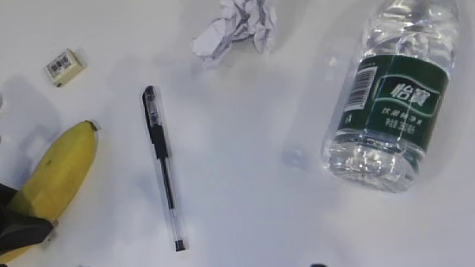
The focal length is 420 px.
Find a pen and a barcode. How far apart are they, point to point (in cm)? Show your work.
Pen: at (163, 167), depth ≈ 37.4 cm
Barcode: at (62, 65), depth ≈ 40.7 cm
Difference in the image plane ≈ 14.1 cm
Depth difference = 40.7 - 37.4 = 3.3 cm
Total distance = sqrt(difference in the image plane^2 + depth difference^2) = sqrt(14.1^2 + 3.3^2) = 14.5 cm
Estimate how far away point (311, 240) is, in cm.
33.5
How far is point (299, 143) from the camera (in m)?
0.35
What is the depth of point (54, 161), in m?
0.37
